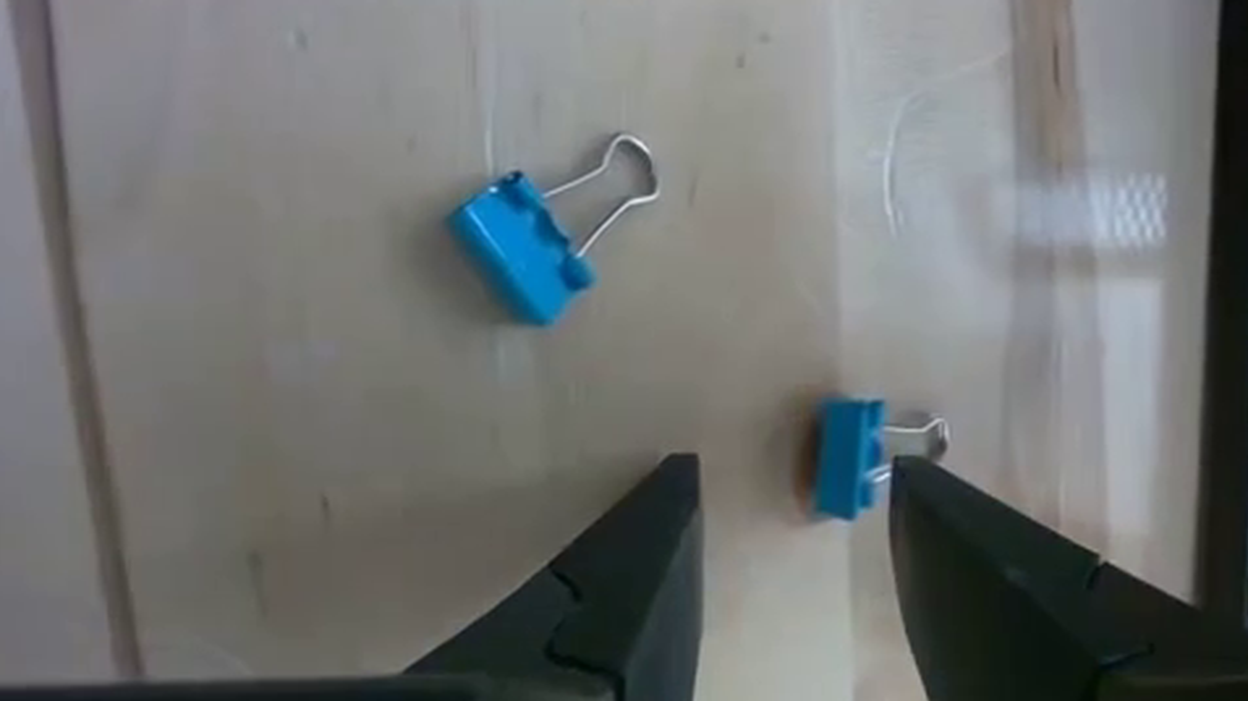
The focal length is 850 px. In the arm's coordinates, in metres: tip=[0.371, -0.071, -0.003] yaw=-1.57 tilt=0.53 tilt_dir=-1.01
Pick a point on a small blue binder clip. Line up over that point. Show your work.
Small blue binder clip: at (846, 456)
Going straight down, the gripper lands at: (786, 476)
Error right in the image ≈ 0.005 m
Error up in the image ≈ 0.004 m
Image right, in the arm's axes = (cos(yaw), sin(yaw)) = (cos(-1.57), sin(-1.57)) = (0.001, -1.000)
Image up, in the arm's axes = (-sin(yaw), cos(yaw)) = (1.000, 0.001)
Move = error right * image right + error up * image up = 0.005 * (0.001, -1.000) + 0.004 * (1.000, 0.001) = (0.004, -0.005) m
Goal = tip + move = (0.371, -0.071) + (0.004, -0.005) = (0.375, -0.076) m
Length of the move = sqrt(0.004^2 + (-0.005)^2) = 0.006 m
Lined up before the move (within 0.02 m)? 0.006 < 0.02, so yes
